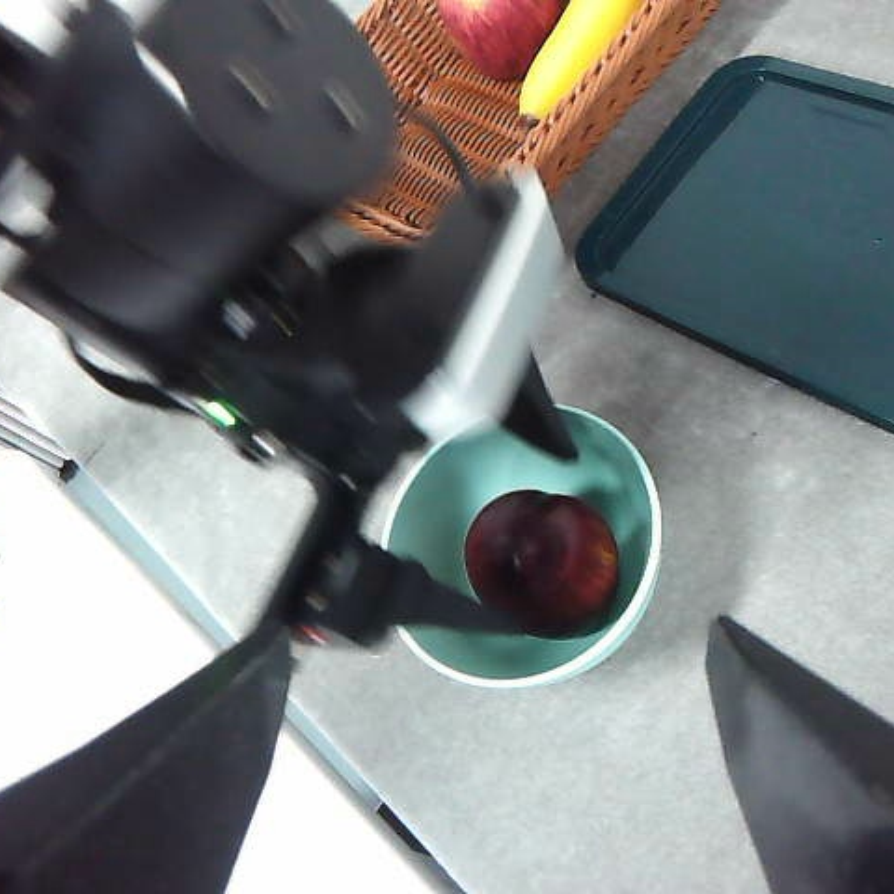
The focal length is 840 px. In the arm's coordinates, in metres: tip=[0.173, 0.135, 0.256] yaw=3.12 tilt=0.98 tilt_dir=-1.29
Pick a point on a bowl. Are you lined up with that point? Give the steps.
Bowl: pixel (472, 466)
Where the gripper would land, going straight down: (749, 837)
Gap right in the picture ≈ -0.091 m
Gap up in the picture ≈ 0.146 m
Picture right, in the arm's axes = (cos(yaw), sin(yaw)) = (cos(3.12), sin(3.12)) = (-1.000, 0.022)
Picture up, in the arm's axes = (-sin(yaw), cos(yaw)) = (-0.022, -1.000)
Move = gap right * picture right + gap up * picture up = -0.091 * (-1.000, 0.022) + 0.146 * (-0.022, -1.000) = (0.088, -0.148) m
Goal = tip + move = (0.173, 0.135) + (0.088, -0.148) = (0.261, -0.013) m
Length of the move = sqrt(0.088^2 + (-0.148)^2) = 0.172 m
Lined up (within 0.02 m)? 0.172 >= 0.02, so no
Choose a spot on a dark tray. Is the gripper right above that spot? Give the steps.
Dark tray: pixel (868, 241)
Where the gripper would land, going straight down: (749, 837)
Gap right in the picture ≈ 0.092 m
Gap up in the picture ≈ 0.247 m
Picture right, in the arm's axes = (cos(yaw), sin(yaw)) = (cos(3.12), sin(3.12)) = (-1.000, 0.022)
Picture up, in the arm's axes = (-sin(yaw), cos(yaw)) = (-0.022, -1.000)
Move = gap right * picture right + gap up * picture up = 0.092 * (-1.000, 0.022) + 0.247 * (-0.022, -1.000) = (-0.097, -0.245) m
Goal = tip + move = (0.173, 0.135) + (-0.097, -0.245) = (0.076, -0.110) m
Length of the move = sqrt((-0.097)^2 + (-0.245)^2) = 0.264 m
Lined up (within 0.02 m)? 0.264 >= 0.02, so no
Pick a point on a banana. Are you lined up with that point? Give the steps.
Banana: pixel (576, 54)
Where the gripper would land, going straight down: (749, 837)
Gap right in the picture ≈ -0.025 m
Gap up in the picture ≈ 0.373 m
Picture right, in the arm's axes = (cos(yaw), sin(yaw)) = (cos(3.12), sin(3.12)) = (-1.000, 0.022)
Picture up, in the arm's axes = (-sin(yaw), cos(yaw)) = (-0.022, -1.000)
Move = gap right * picture right + gap up * picture up = -0.025 * (-1.000, 0.022) + 0.373 * (-0.022, -1.000) = (0.017, -0.374) m
Goal = tip + move = (0.173, 0.135) + (0.017, -0.374) = (0.190, -0.239) m
Length of the move = sqrt(0.017^2 + (-0.374)^2) = 0.374 m
Lined up (within 0.02 m)? 0.374 >= 0.02, so no
